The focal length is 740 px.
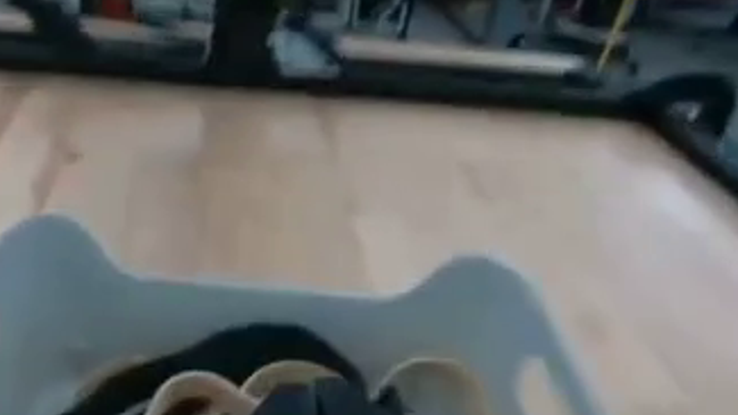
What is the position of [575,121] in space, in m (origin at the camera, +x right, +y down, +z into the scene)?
(0.175, -0.073, 0.695)

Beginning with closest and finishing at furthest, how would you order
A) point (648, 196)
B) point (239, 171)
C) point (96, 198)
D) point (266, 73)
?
point (96, 198) < point (239, 171) < point (648, 196) < point (266, 73)

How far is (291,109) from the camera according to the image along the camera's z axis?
0.608 m

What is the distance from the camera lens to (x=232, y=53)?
0.617 metres

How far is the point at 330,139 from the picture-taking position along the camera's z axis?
22.29 inches

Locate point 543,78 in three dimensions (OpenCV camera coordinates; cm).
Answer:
(15.6, -11.8, 73.6)

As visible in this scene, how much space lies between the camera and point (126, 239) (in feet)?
1.300

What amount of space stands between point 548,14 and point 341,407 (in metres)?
3.954

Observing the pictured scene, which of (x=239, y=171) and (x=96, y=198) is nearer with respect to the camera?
(x=96, y=198)

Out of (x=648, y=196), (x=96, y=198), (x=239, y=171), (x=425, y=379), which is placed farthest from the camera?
(x=648, y=196)

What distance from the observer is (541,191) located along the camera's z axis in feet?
1.815

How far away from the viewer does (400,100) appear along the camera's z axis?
0.664 m

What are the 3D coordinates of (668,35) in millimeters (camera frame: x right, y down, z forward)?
(1453, -842, 4077)

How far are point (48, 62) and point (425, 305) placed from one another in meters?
0.432

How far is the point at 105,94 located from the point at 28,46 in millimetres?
88

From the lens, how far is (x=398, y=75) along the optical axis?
0.673 meters

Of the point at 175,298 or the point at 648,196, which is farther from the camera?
the point at 648,196

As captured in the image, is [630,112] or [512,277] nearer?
[512,277]

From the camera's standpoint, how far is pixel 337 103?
634 millimetres

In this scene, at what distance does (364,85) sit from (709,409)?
38.3 centimetres

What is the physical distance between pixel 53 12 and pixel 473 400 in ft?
1.548

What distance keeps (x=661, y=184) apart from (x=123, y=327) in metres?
0.449

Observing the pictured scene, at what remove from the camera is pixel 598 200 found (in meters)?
0.555
